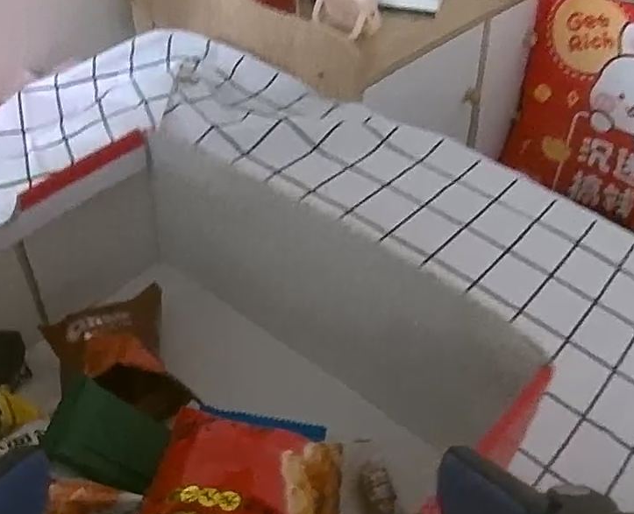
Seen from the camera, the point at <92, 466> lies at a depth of 284 mm.
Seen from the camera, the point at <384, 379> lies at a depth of 347 mm.
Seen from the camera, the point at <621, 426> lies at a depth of 357 mm.
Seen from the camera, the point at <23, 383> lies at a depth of 365 mm.
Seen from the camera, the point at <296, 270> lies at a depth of 359 mm.
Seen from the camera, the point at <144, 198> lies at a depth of 412 mm.
